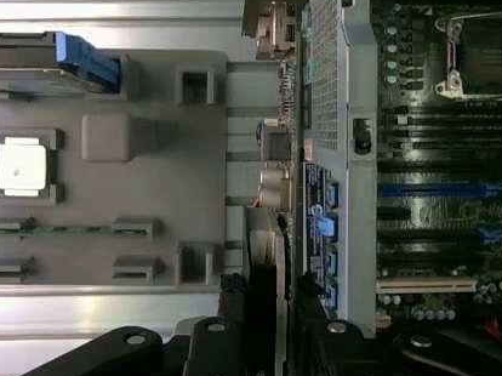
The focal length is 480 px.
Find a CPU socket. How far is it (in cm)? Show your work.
Location: (491, 47)
Edge pixels: (489, 15), (489, 97)
Size in the image = 97 − 15 = 82 px
True size ≈ 7.1 cm
Distance = focal length × true size / size in the image = 480 × 7.1 / 82 = 41.6 cm
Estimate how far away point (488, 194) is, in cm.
40.5
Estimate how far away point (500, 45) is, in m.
0.411
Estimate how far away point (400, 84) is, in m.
0.411
